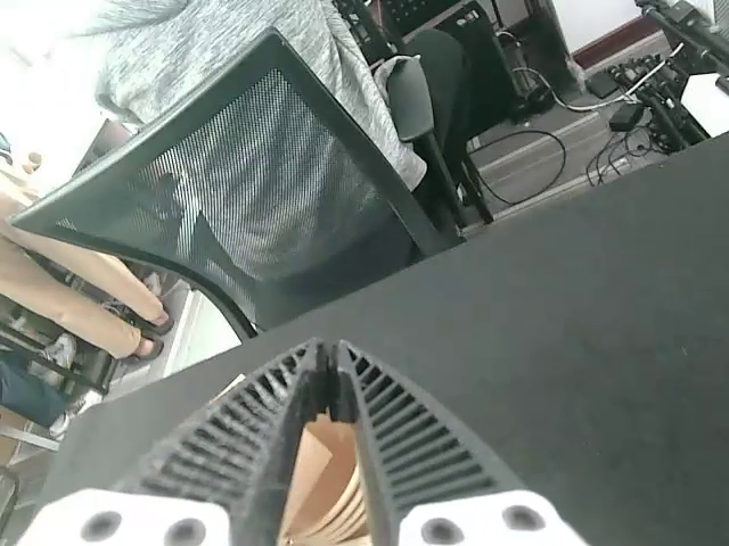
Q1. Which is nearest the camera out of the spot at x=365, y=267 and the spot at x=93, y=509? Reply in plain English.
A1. That's the spot at x=93, y=509.

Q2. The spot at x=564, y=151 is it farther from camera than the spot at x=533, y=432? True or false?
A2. True

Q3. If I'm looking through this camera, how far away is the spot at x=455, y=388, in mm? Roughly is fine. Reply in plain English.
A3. I'd estimate 413 mm.

